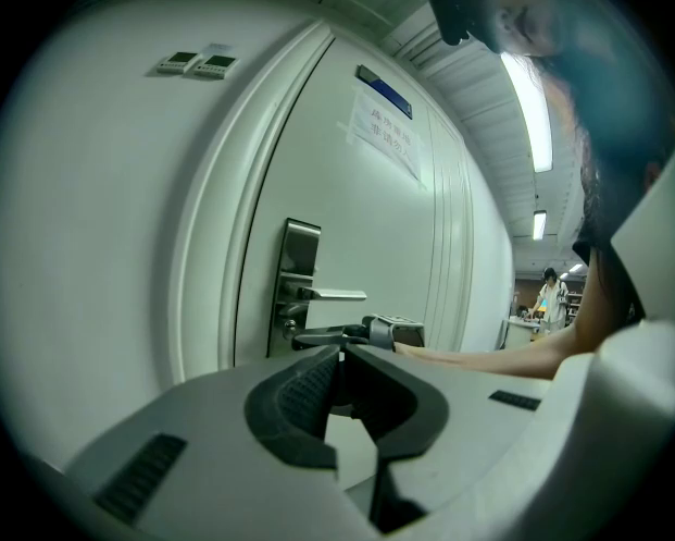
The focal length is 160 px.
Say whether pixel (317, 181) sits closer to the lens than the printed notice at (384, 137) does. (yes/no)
yes

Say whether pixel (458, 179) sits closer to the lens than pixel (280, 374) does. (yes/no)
no

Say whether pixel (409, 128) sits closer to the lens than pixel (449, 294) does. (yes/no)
yes

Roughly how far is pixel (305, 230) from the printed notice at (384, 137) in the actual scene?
14.9 in

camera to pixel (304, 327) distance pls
11.5 in

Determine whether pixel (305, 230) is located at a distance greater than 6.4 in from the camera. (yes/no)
yes

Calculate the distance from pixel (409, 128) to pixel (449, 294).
26.2 in

